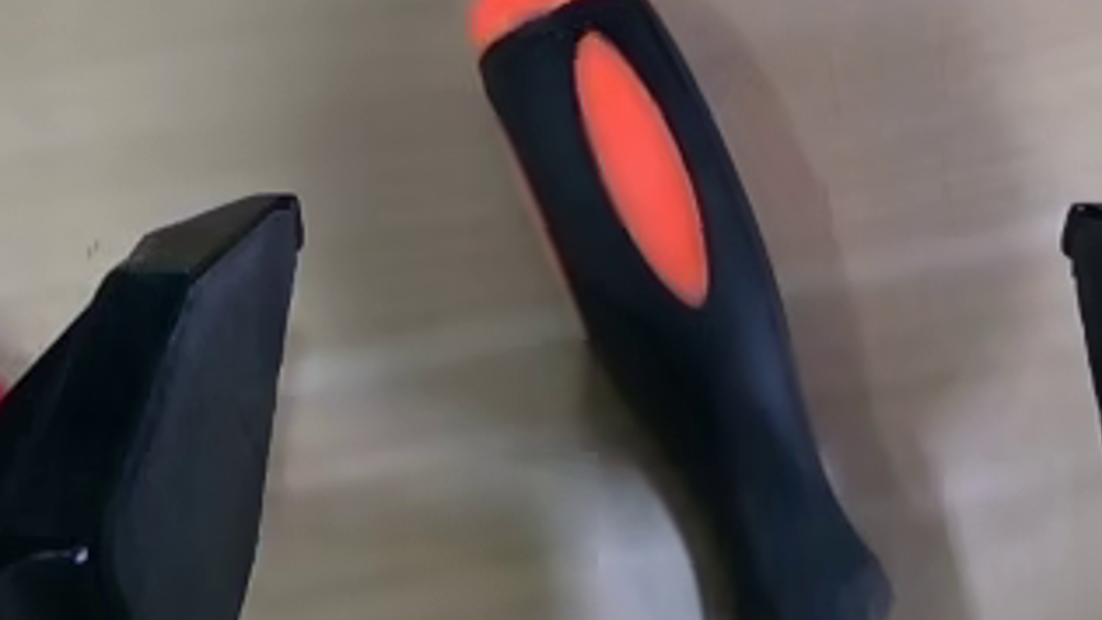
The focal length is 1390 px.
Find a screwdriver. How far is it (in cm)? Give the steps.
Pixel: (603, 110)
Edge pixels: (598, 364), (776, 290)
Apparent size = sqrt((776 - 598)^2 + (364 - 290)^2) = 193 px
Physical size ≈ 2.2 cm
Distance = focal length * physical size / apparent size = 1390 * 2.2 / 193 = 15.8 cm
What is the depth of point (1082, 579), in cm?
16.2
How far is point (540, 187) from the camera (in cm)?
16.2
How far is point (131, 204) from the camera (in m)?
0.17
